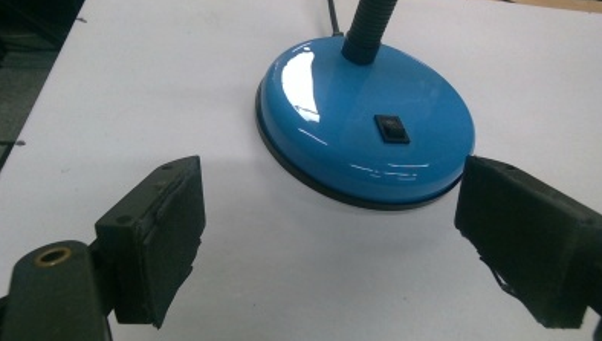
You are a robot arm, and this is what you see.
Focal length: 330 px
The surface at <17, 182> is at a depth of 149 millimetres.
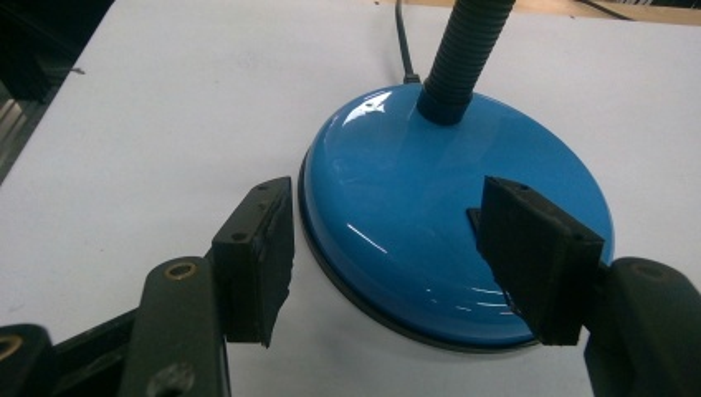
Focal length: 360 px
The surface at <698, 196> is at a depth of 210 millimetres.
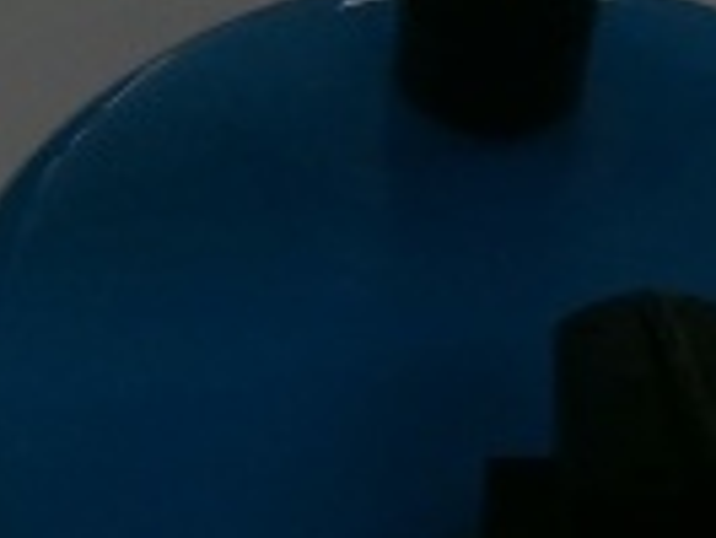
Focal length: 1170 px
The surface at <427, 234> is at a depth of 134 millimetres.
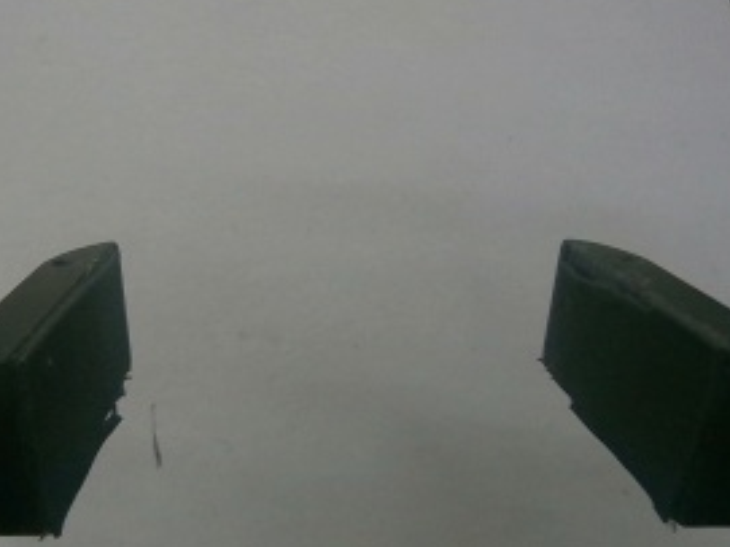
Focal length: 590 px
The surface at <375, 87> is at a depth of 203 millimetres.
